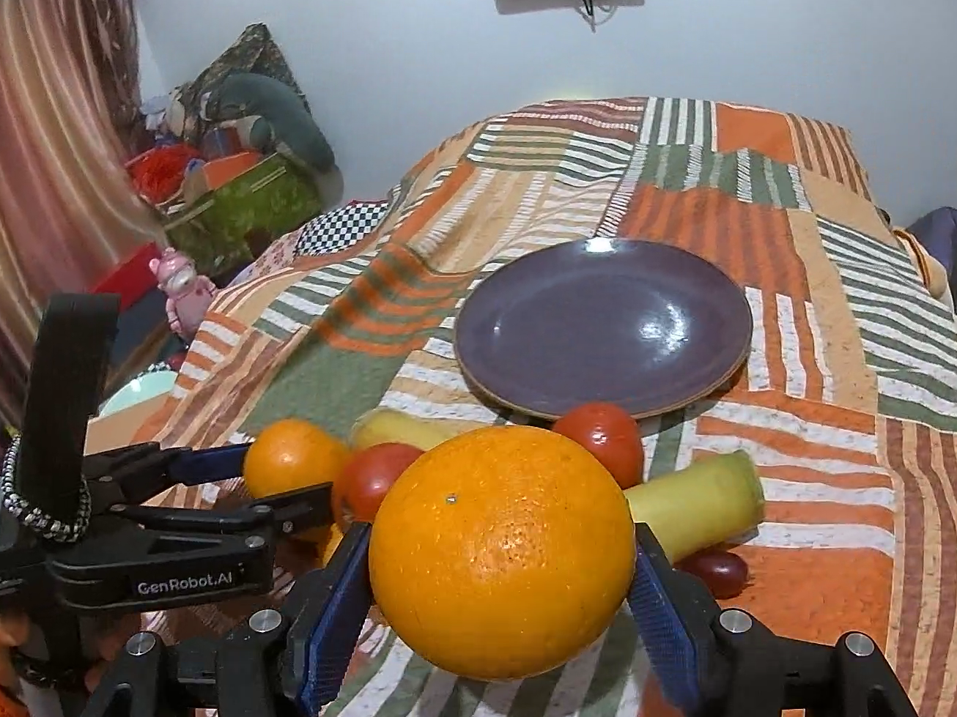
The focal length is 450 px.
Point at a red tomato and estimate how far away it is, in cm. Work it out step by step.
Location: (604, 429)
Endpoints: (574, 408), (643, 466)
Apparent size = sqrt((643 - 574)^2 + (466 - 408)^2) = 90 px
Real size: about 3.9 cm
Distance = focal length * real size / apparent size = 450 * 3.9 / 90 = 19.5 cm
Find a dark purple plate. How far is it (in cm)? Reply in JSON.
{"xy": [641, 327], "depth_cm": 28.3}
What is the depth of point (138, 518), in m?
0.13
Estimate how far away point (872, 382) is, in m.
0.20
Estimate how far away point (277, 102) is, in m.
1.12
